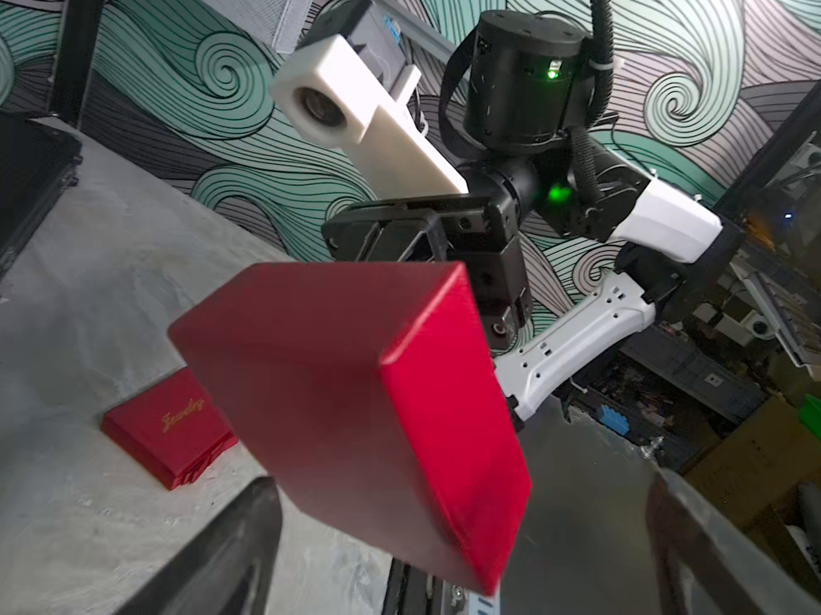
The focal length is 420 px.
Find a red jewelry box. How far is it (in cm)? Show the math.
Position in the image: (170, 427)
Endpoints: (141, 393), (200, 474)
Span in pixels = √((200 - 141)² + (474 - 393)²) = 100 px
True span ≈ 9.3 cm
Distance from the camera = focal length · true span / span in pixels = 420 · 9.3 / 100 = 39.1 cm
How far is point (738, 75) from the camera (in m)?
0.631
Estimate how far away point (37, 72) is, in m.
0.644
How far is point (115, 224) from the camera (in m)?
0.559
